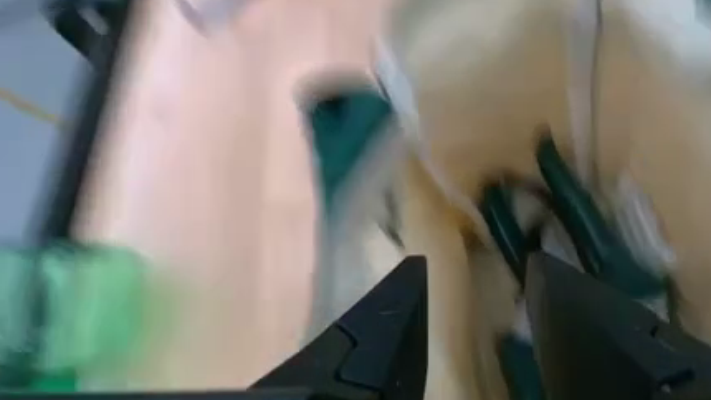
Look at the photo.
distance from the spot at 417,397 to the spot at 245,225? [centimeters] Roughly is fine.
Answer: 28 cm
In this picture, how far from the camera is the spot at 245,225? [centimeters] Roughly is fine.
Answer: 35 cm
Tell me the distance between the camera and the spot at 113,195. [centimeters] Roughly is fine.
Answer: 42 cm
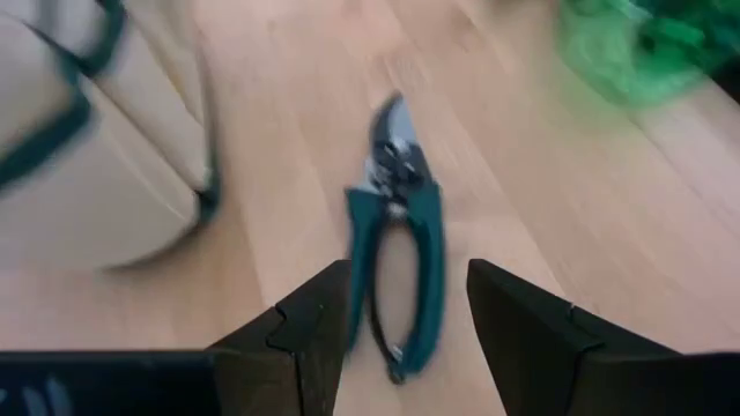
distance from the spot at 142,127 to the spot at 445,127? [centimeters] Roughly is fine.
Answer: 16 cm
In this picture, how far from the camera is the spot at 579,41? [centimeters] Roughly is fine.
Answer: 22 cm
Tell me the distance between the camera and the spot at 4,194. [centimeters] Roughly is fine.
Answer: 11 cm
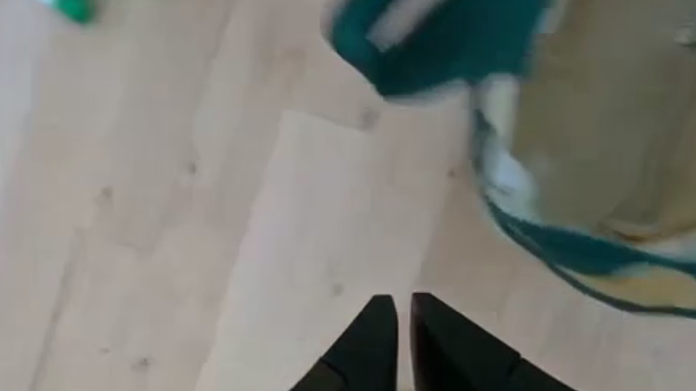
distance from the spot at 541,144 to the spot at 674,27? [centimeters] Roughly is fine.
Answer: 8 cm
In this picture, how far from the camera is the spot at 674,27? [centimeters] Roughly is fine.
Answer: 25 cm
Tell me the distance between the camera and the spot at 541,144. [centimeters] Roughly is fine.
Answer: 26 cm
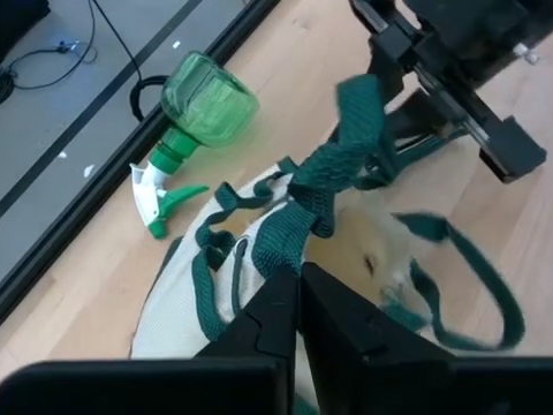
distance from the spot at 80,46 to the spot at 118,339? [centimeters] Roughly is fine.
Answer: 198 cm
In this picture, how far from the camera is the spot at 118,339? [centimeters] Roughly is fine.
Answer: 33 cm
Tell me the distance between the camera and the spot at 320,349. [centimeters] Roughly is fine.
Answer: 8 cm
